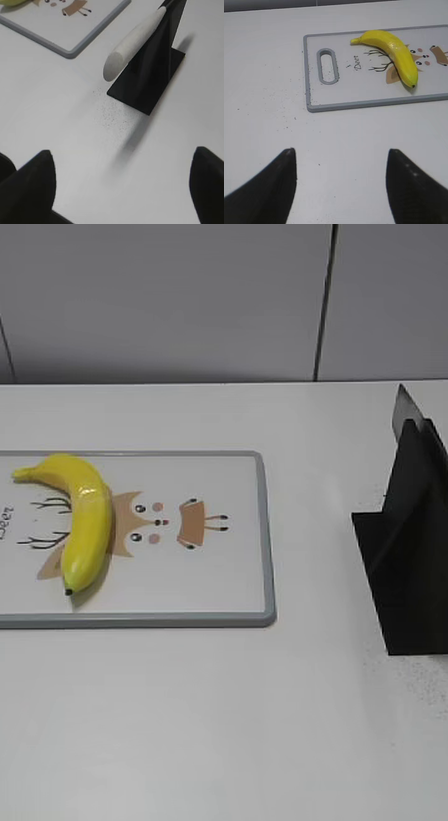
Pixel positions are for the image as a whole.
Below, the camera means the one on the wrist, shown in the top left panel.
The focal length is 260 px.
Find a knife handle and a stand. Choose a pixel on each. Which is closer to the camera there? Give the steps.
Knife handle: pixel (135, 42), depth ≈ 27.8 cm
Stand: pixel (142, 91), depth ≈ 42.1 cm
Compare the depths: 27.8 < 42.1
Closer to the camera: knife handle
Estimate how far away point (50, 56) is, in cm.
45.1
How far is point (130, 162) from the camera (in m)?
0.362
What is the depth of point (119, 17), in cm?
52.4
